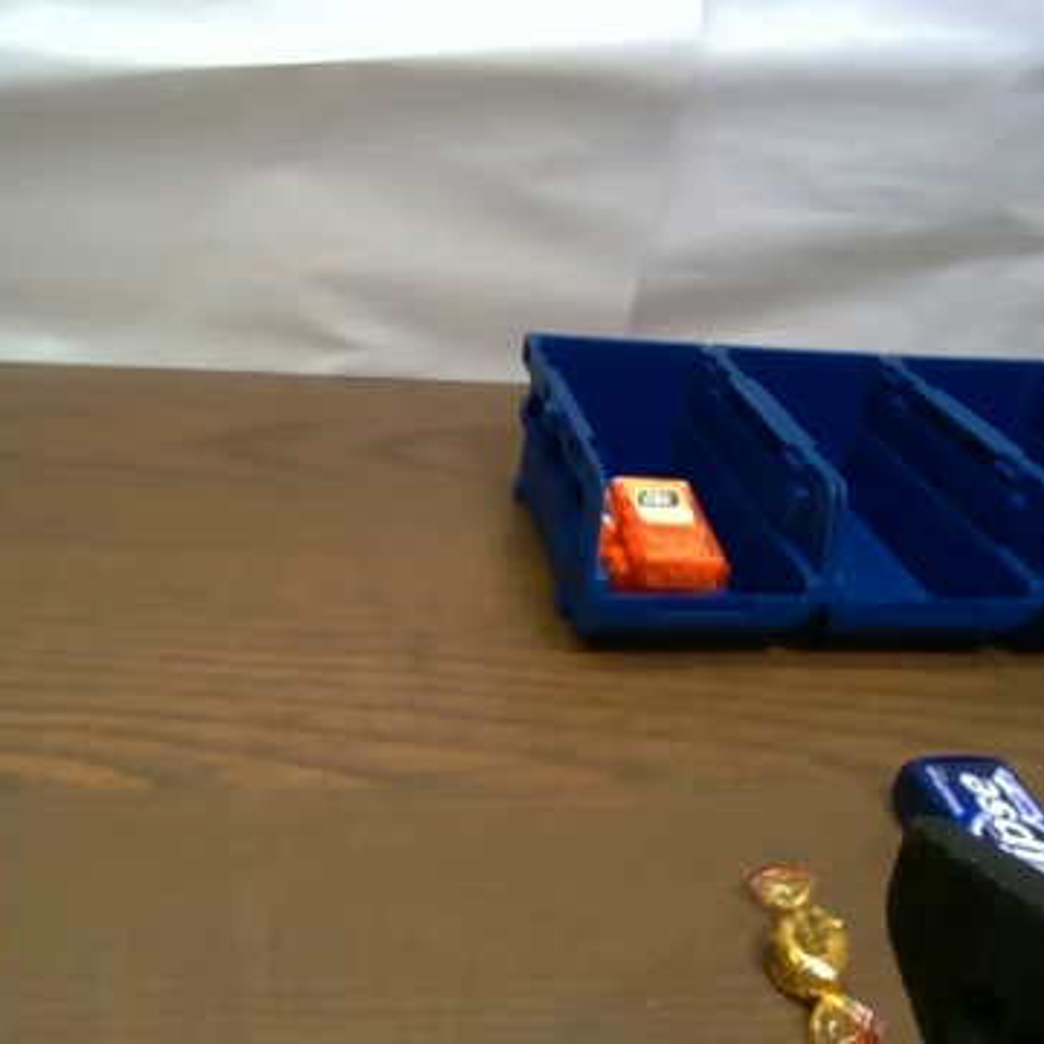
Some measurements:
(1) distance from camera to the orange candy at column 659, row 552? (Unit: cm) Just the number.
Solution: 38.4
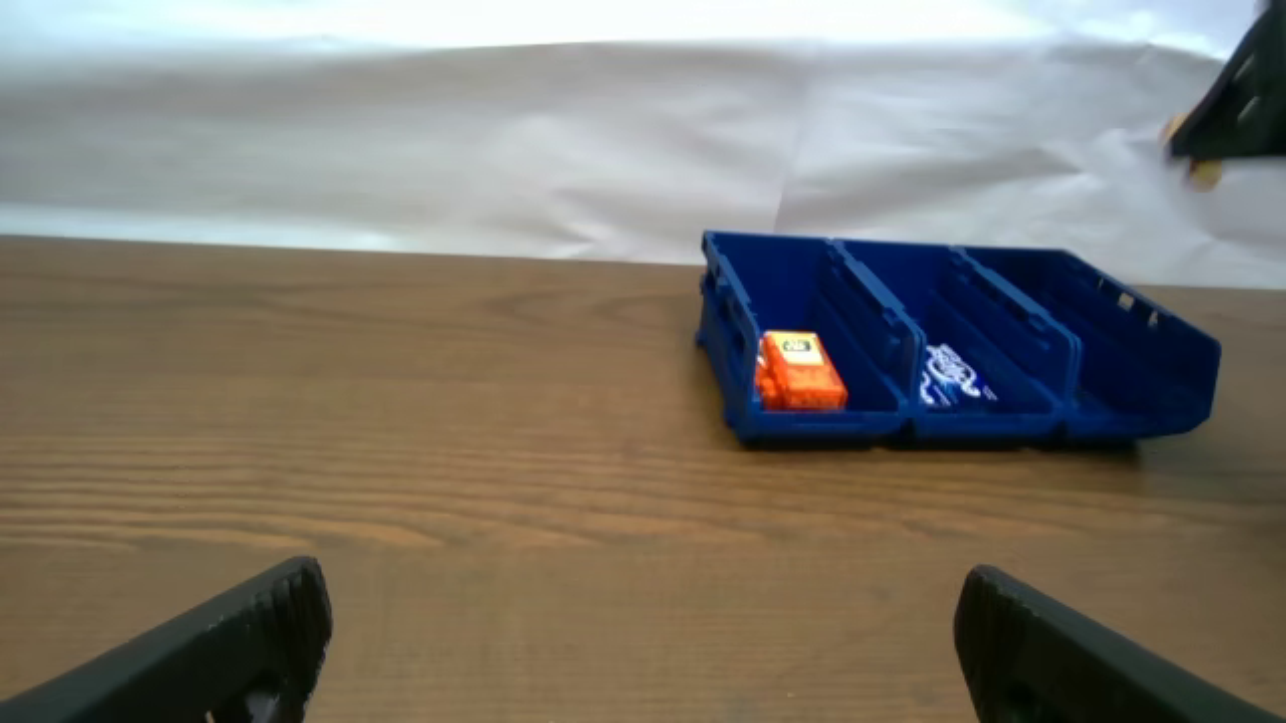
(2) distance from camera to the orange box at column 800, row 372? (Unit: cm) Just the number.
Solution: 39.1
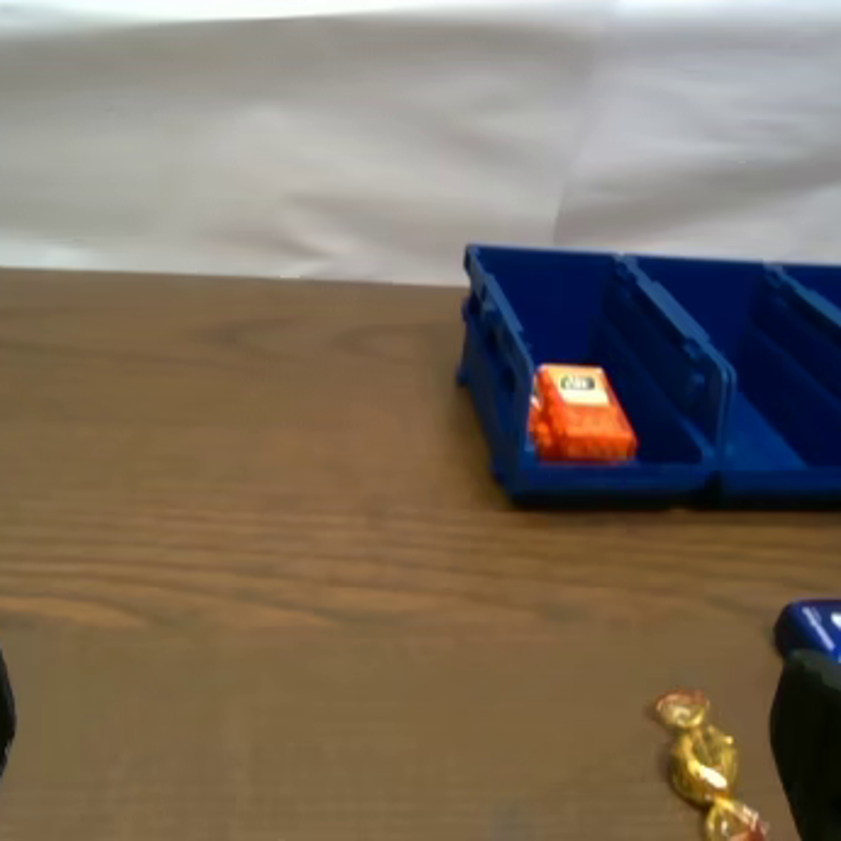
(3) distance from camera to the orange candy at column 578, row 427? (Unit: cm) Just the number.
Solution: 38.4
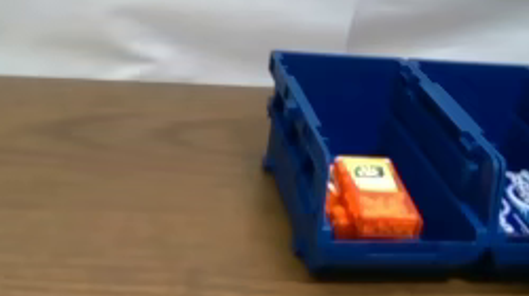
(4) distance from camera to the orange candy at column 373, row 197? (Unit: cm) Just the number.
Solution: 39.1
